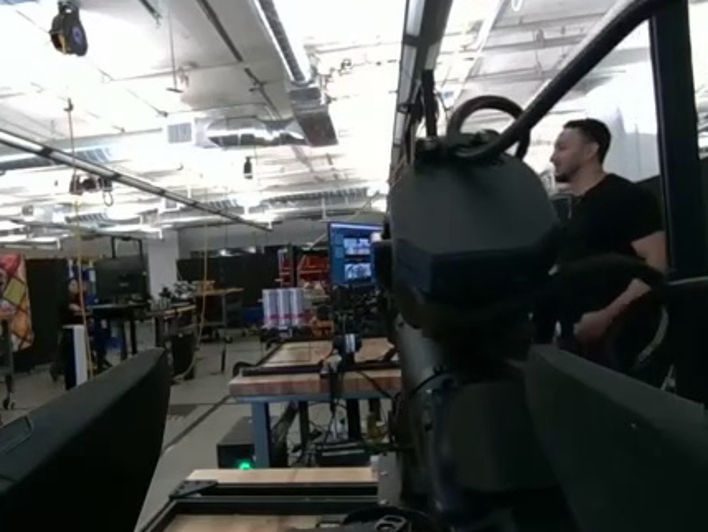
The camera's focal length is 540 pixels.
Question: how far away is point 155,258 from the camera in this shot
Round it.
Answer: 18 ft.

Question: how far away is point 10,199 from the camera in this shot
Round it.
Answer: 17 ft.

Question: how far away is point 284,42 from the camera in this shot
Round it.
Answer: 12 ft.

